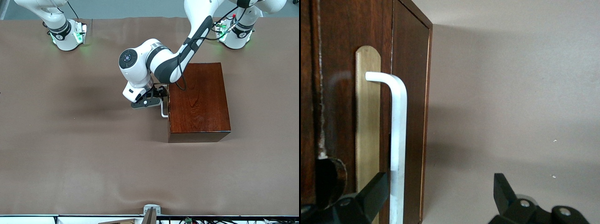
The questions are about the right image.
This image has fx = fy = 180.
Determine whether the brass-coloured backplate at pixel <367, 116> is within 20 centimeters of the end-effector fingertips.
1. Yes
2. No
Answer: 1
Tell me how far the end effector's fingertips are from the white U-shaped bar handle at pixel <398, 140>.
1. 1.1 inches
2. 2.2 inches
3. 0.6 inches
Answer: 2
